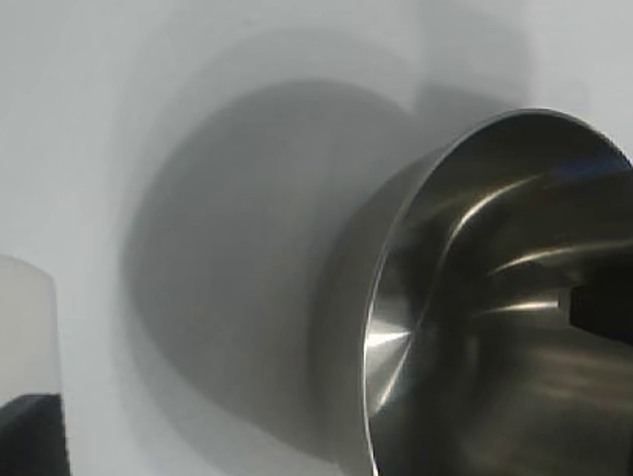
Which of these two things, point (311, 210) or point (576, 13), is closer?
point (311, 210)

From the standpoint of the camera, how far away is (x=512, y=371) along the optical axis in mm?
429

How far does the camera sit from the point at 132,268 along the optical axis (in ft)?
1.177

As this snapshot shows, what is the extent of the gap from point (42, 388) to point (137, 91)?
133 mm

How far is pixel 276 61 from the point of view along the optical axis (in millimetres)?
407

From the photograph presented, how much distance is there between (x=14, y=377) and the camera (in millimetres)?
322

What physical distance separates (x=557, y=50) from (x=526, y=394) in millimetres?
250

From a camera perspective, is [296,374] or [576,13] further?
[576,13]

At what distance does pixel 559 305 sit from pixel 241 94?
197mm

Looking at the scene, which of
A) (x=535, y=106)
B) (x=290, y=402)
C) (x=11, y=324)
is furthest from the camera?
(x=535, y=106)

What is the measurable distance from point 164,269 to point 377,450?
14.6cm

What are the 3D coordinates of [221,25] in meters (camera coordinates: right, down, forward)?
(-0.045, -0.101, 0.388)

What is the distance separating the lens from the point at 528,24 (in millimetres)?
527

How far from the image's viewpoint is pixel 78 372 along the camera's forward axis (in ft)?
1.127

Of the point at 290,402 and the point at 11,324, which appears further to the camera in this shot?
the point at 290,402

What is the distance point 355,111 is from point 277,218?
0.078m

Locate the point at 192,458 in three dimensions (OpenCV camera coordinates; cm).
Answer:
(-5.8, 10.2, 37.4)

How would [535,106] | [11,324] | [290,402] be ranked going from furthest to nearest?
[535,106]
[290,402]
[11,324]

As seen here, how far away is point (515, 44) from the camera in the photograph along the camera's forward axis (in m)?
0.519

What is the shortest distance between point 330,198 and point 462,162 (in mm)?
78

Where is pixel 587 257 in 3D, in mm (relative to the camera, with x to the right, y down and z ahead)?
(140, 10, 411)

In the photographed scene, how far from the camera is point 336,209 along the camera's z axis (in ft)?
1.405

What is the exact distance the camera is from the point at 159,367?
0.366m
